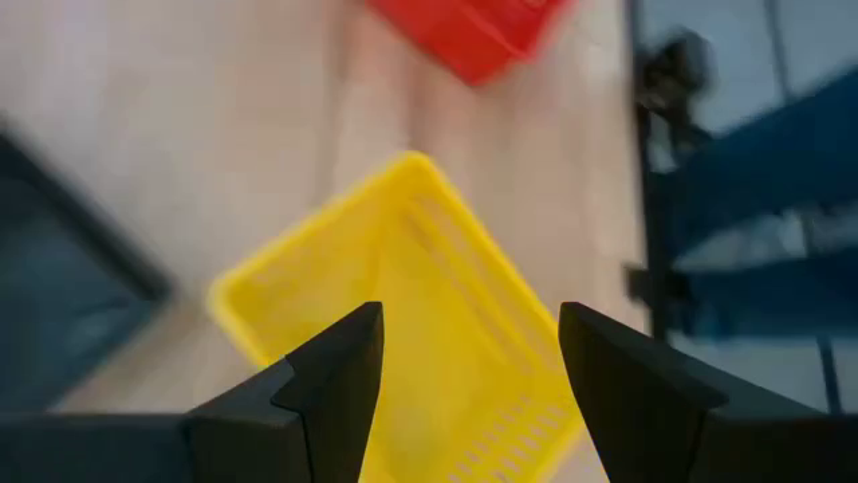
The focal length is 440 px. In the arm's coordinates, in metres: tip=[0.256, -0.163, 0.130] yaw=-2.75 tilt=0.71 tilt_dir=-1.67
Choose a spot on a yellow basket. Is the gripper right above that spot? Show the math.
Yellow basket: pixel (477, 421)
Where the gripper would land: (357, 344)
Gap right in the image ≈ 0.068 m
Gap up in the image ≈ -0.041 m
Image right, in the arm's axes = (cos(yaw), sin(yaw)) = (cos(-2.75), sin(-2.75)) = (-0.924, -0.382)
Image up, in the arm's axes = (-sin(yaw), cos(yaw)) = (0.382, -0.924)
Move = gap right × image right + gap up × image up = 0.068 × (-0.924, -0.382) + (-0.041) × (0.382, -0.924) = (-0.078, 0.012) m
Target = tip + move = (0.256, -0.163) + (-0.078, 0.012) = (0.178, -0.151) m
Distance to move = √((-0.078)² + 0.012²) = 0.079 m
Lined up (within 0.02 m)? 0.079 ≥ 0.02, so no
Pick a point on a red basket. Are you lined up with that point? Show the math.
Red basket: pixel (477, 34)
Where the gripper would land: (357, 344)
Gap right in the image ≈ 0.050 m
Gap up in the image ≈ 0.170 m
Image right, in the arm's axes = (cos(yaw), sin(yaw)) = (cos(-2.75), sin(-2.75)) = (-0.924, -0.382)
Image up, in the arm's axes = (-sin(yaw), cos(yaw)) = (0.382, -0.924)
Move = gap right × image right + gap up × image up = 0.050 × (-0.924, -0.382) + 0.170 × (0.382, -0.924) = (0.019, -0.176) m
Target = tip + move = (0.256, -0.163) + (0.019, -0.176) = (0.275, -0.339) m
Distance to move = √(0.019² + (-0.176)²) = 0.177 m
Lined up (within 0.02 m)? 0.177 ≥ 0.02, so no
